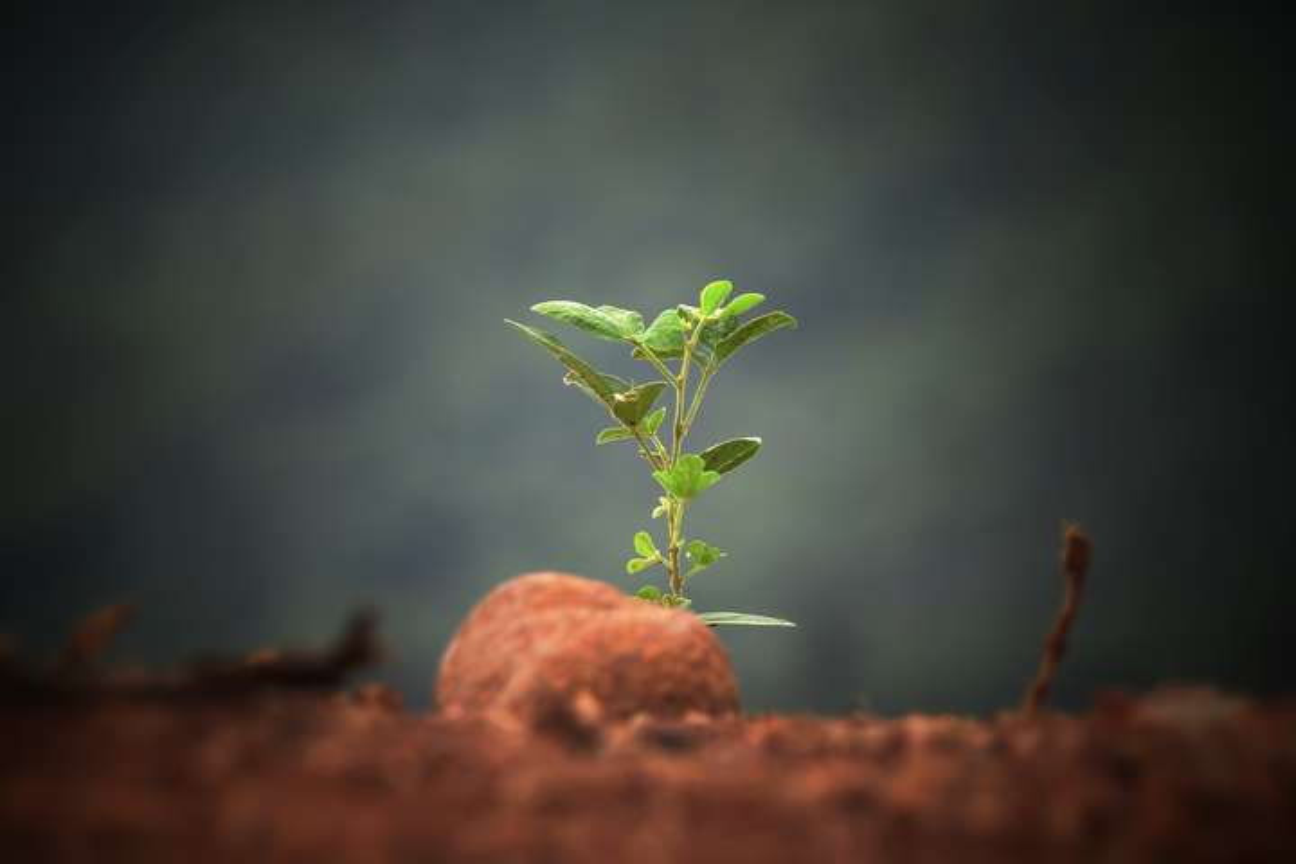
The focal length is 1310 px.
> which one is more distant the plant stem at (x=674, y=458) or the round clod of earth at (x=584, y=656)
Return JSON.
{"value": "plant stem"}
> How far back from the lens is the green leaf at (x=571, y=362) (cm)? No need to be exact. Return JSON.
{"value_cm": 40}
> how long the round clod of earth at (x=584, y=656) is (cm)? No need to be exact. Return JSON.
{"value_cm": 6}
